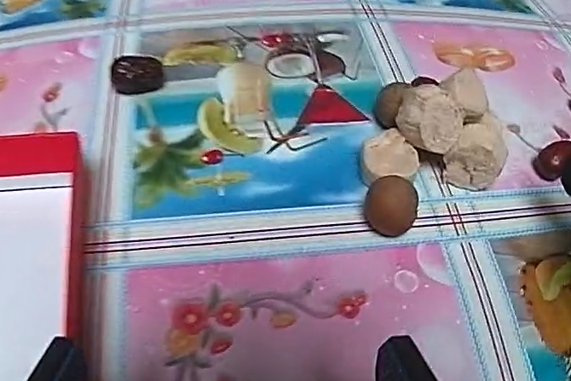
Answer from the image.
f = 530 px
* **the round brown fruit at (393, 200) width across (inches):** 0.8
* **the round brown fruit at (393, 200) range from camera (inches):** 7.4
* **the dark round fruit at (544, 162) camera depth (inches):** 8.5
